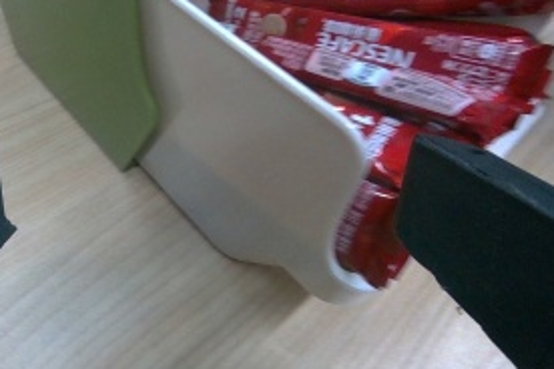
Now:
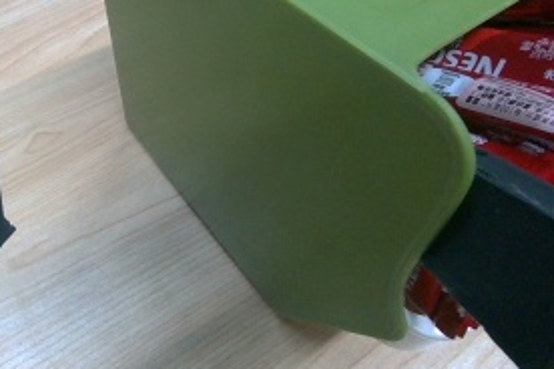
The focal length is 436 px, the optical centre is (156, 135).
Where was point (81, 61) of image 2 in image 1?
out of view
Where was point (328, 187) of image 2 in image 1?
[96, 15]
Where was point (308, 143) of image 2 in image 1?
out of view
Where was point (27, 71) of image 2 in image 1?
out of view
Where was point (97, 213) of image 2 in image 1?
out of view
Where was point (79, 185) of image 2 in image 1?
out of view
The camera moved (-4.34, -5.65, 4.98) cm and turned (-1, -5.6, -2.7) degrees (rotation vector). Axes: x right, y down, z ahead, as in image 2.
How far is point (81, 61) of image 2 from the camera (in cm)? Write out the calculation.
In image 1: out of view, so can't triangulate
Depth ≈ 26.9 cm
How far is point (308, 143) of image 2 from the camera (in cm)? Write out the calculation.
In image 1: out of view, so can't triangulate
Depth ≈ 8.8 cm
